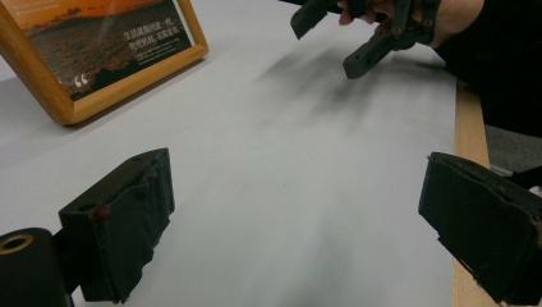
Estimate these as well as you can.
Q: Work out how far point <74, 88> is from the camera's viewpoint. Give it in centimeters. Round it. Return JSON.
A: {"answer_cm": 21}
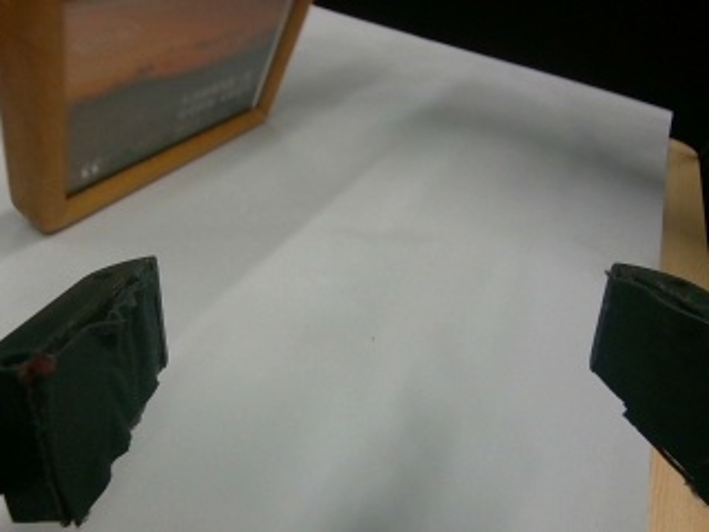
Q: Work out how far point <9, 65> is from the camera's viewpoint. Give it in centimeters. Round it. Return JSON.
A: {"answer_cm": 16}
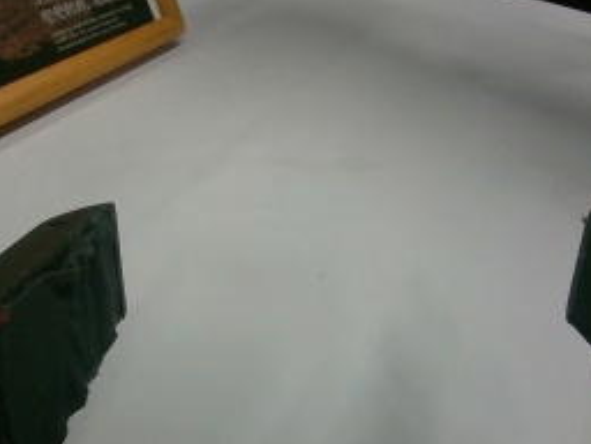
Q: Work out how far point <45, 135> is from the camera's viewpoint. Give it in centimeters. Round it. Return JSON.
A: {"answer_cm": 24}
